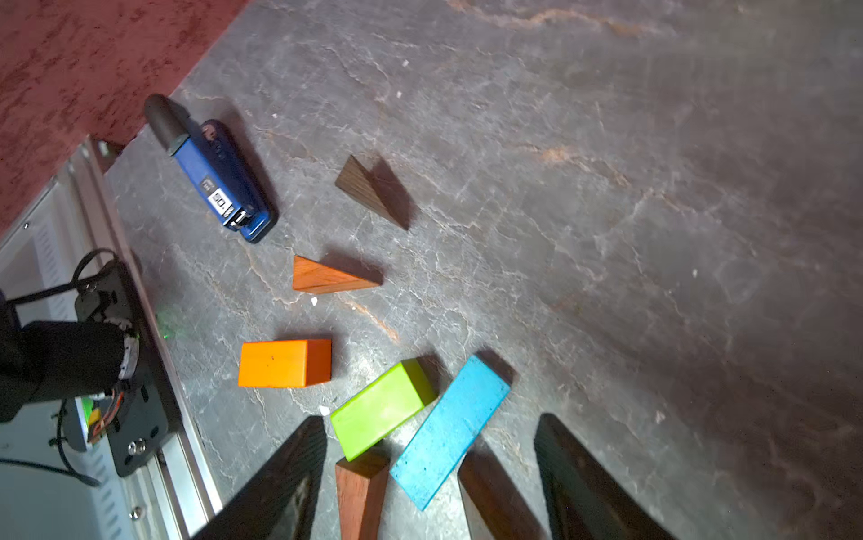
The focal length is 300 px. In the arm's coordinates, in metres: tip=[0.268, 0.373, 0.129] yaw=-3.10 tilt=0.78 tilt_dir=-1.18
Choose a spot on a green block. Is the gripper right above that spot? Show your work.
Green block: at (400, 392)
Going straight down, the gripper lands at: (480, 396)
Offset right in the image ~ -0.047 m
Offset up in the image ~ 0.001 m
Image right, in the arm's axes = (cos(yaw), sin(yaw)) = (cos(-3.10), sin(-3.10)) = (-0.999, -0.042)
Image up, in the arm's axes = (-sin(yaw), cos(yaw)) = (0.042, -0.999)
Move = offset right * image right + offset up * image up = -0.047 * (-0.999, -0.042) + 0.001 * (0.042, -0.999) = (0.047, 0.001) m
New position = tip + move = (0.268, 0.373) + (0.047, 0.001) = (0.315, 0.374) m
Distance to move = sqrt(0.047**2 + 0.001**2) = 0.047 m
Lined up (within 0.02 m)? 0.047 >= 0.02, so no
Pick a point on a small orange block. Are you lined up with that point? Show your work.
Small orange block: at (277, 364)
Going straight down, the gripper lands at: (480, 396)
Offset right in the image ~ -0.143 m
Offset up in the image ~ 0.015 m
Image right, in the arm's axes = (cos(yaw), sin(yaw)) = (cos(-3.10), sin(-3.10)) = (-0.999, -0.042)
Image up, in the arm's axes = (-sin(yaw), cos(yaw)) = (0.042, -0.999)
Move = offset right * image right + offset up * image up = -0.143 * (-0.999, -0.042) + 0.015 * (0.042, -0.999) = (0.143, -0.009) m
New position = tip + move = (0.268, 0.373) + (0.143, -0.009) = (0.411, 0.364) m
Distance to move = sqrt(0.143**2 + (-0.009)**2) = 0.143 m
Lined up (within 0.02 m)? 0.143 >= 0.02, so no
